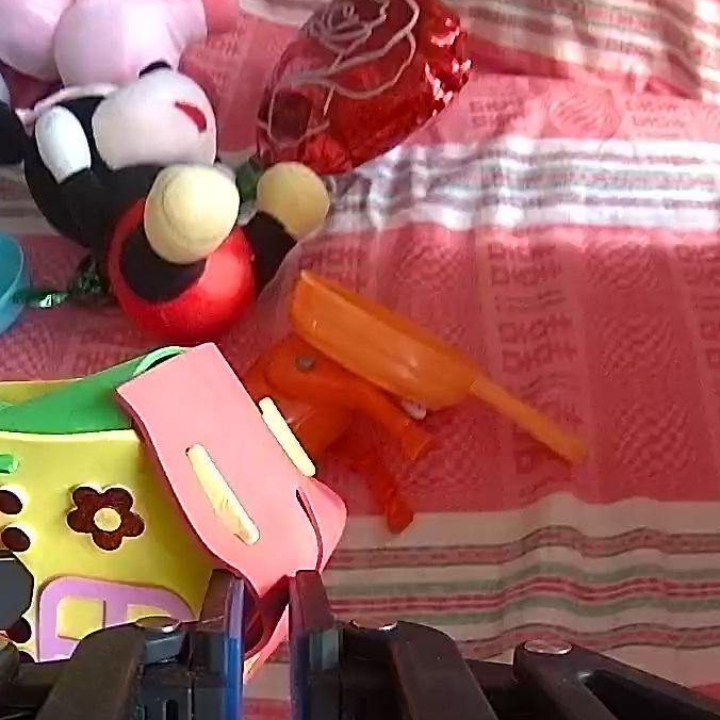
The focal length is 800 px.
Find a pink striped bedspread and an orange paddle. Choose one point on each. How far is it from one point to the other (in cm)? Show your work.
Pink striped bedspread: at (622, 218), depth ≈ 40.9 cm
Orange paddle: at (386, 348), depth ≈ 33.3 cm
Difference across the image ≈ 16.8 cm
Depth difference = 40.9 − 33.3 = 7.6 cm
Total distance = √(difference across the image² + depth difference²) = √(16.8² + 7.6²) = 18.4 cm
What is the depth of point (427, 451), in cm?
34.4
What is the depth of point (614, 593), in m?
0.29
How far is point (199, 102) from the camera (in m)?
0.39
